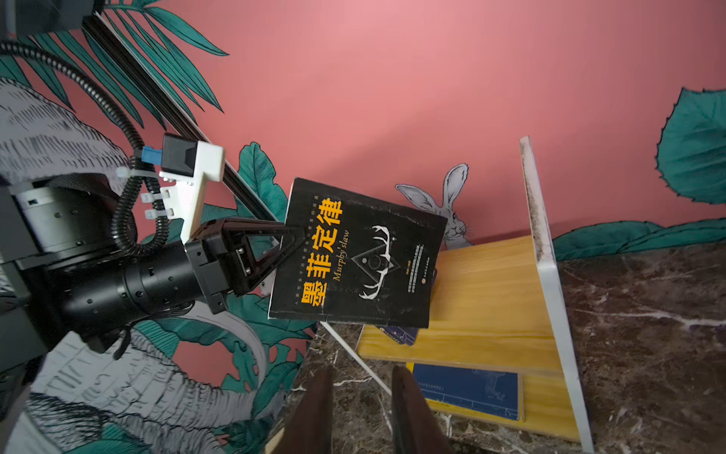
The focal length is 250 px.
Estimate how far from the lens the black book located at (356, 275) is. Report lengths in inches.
Approximately 12 in

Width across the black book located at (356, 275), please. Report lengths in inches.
Approximately 7 in

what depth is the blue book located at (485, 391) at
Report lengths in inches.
Approximately 16 in

